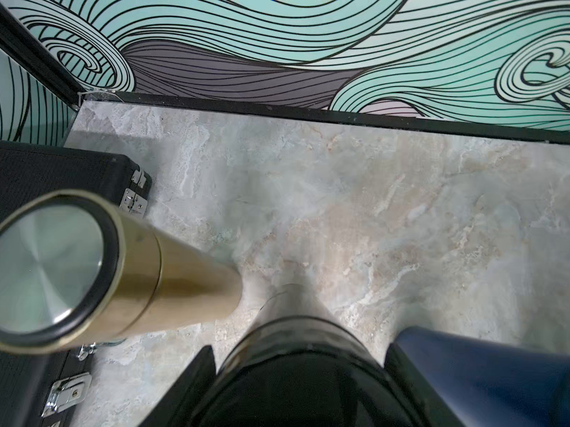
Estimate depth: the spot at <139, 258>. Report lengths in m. 0.117
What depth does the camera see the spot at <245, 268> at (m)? 0.320
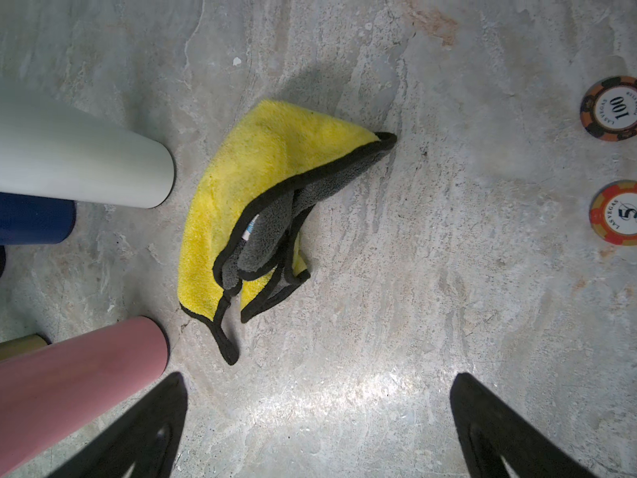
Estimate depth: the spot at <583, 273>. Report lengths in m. 0.193
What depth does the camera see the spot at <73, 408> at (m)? 0.190
